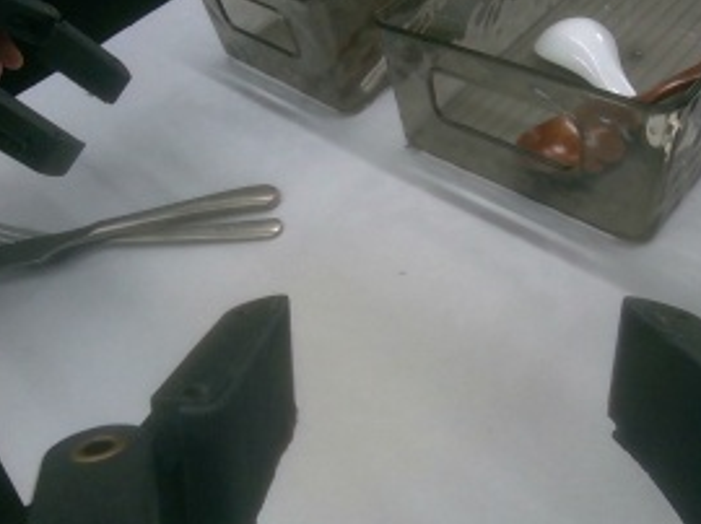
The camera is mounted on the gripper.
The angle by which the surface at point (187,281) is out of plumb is 90 deg.
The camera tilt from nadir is 42 deg.
